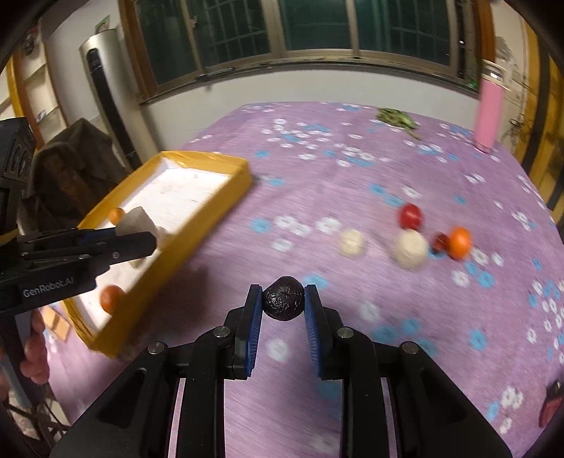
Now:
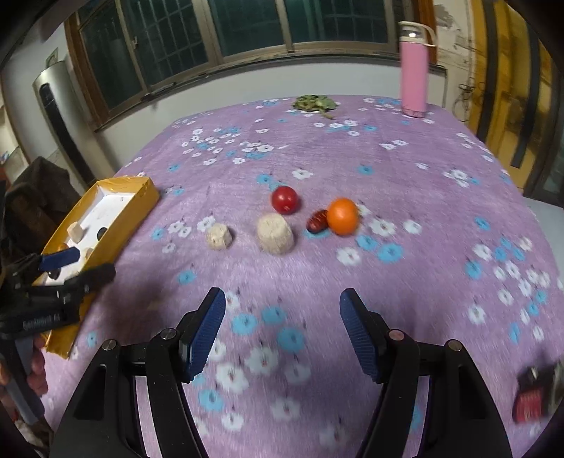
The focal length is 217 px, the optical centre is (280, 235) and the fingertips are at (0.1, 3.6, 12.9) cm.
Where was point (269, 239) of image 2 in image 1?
[414, 255]
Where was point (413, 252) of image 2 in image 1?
[499, 280]
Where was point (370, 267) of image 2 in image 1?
[475, 290]
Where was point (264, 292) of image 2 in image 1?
[403, 306]
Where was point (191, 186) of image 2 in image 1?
[294, 180]
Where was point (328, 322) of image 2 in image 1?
[452, 335]
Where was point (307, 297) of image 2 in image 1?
[437, 313]
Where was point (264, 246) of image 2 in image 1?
[403, 260]
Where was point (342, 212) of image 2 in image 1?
[463, 240]
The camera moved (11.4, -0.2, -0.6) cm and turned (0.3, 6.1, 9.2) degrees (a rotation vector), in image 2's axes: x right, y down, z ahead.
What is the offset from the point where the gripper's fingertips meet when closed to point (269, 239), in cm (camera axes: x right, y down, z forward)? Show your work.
Match in image 1: (414, 255)
Lens distortion: too large to triangulate
Depth ~ 18.8 cm
Right of the camera = (x - centre x) * depth / focal length = (269 - 280) * 18.8 / 217 = -1.0 cm
Down from the camera = (y - centre y) * depth / focal length = (239 - 235) * 18.8 / 217 = 0.3 cm
From the fingertips = (right, down, depth) - fingertips = (-1.0, 0.3, 18.8) - (0.1, 3.6, 12.9) = (-1.1, -3.3, 5.9) cm
Between the fingers? no
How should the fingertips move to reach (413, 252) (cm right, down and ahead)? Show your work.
Match in image 1: (499, 280)
Lens distortion: too large to triangulate
Depth ~ 17.8 cm
Right of the camera ~ 12.7 cm
Down from the camera ~ 1.6 cm
From the fingertips = (right, down, depth) - fingertips = (12.7, 1.6, 17.8) - (0.1, 3.6, 12.9) = (12.6, -2.0, 4.9) cm
Between the fingers? no
